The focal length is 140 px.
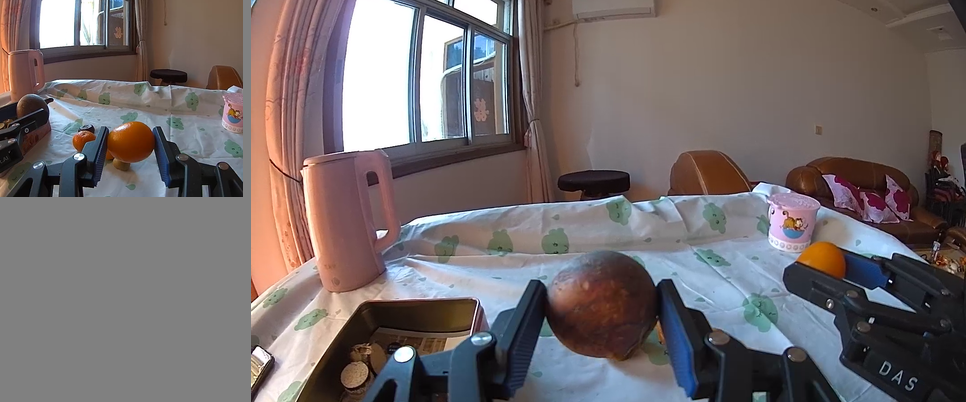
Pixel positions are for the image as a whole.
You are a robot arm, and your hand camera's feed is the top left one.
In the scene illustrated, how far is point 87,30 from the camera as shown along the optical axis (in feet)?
5.450

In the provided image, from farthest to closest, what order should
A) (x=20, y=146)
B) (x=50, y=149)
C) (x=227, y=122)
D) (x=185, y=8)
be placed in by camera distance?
(x=185, y=8) > (x=227, y=122) > (x=50, y=149) > (x=20, y=146)

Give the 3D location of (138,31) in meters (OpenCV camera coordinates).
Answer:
(0.290, -1.166, 2.233)

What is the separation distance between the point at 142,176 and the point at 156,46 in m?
2.626

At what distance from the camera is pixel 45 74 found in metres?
1.233

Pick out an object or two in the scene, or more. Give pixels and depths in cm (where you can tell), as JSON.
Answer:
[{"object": "bench", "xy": [208, 142], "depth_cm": 25.5}, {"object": "orange", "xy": [131, 142], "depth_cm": 9.8}, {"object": "tangerine", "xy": [82, 140]}]

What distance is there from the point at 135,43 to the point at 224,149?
7.901 feet

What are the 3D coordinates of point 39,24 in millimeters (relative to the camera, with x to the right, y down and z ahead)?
(-813, -704, 1048)

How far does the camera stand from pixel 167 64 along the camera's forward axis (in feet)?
8.101

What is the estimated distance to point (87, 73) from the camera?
65.80 inches

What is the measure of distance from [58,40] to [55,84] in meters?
1.073

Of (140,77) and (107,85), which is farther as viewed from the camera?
(140,77)

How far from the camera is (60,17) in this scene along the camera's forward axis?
1285mm

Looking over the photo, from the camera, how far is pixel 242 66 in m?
1.622

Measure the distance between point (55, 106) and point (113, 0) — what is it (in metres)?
2.135

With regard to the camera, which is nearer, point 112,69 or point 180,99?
point 180,99

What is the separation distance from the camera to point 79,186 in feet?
0.191

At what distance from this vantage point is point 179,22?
6.833ft
